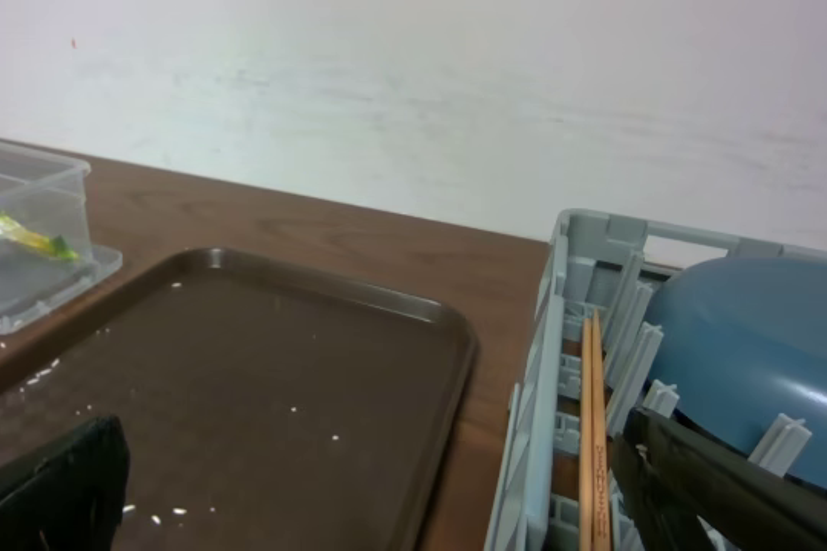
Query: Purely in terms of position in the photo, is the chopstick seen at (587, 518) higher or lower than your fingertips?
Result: lower
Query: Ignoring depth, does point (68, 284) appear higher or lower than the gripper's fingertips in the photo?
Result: higher
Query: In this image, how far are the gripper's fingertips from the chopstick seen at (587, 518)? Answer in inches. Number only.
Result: 8.6
